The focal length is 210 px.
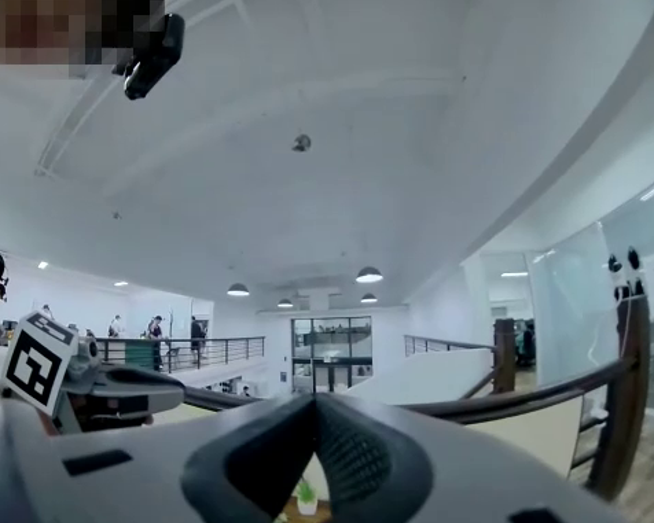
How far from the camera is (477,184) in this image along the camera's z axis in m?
1.925

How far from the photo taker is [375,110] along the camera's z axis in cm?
222.7

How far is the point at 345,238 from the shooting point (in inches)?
181.66

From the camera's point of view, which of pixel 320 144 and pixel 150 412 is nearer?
pixel 150 412

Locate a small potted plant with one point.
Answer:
(307, 494)

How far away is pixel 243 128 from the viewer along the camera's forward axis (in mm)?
2260

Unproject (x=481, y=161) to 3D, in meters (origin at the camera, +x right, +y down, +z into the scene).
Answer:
(1.534, -1.041, 1.766)

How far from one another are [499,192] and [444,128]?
1.307 meters

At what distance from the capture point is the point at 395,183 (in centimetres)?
329.3

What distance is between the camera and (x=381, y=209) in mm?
3832

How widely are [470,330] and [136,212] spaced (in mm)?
5981

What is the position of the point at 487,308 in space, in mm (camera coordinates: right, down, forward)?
(2430, 633, 2671)

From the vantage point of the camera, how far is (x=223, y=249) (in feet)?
15.112

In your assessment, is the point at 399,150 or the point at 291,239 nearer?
the point at 399,150

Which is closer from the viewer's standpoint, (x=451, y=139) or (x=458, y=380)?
(x=458, y=380)

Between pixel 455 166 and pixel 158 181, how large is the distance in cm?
417.8

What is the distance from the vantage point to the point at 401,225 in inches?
168.22

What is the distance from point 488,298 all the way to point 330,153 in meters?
3.136
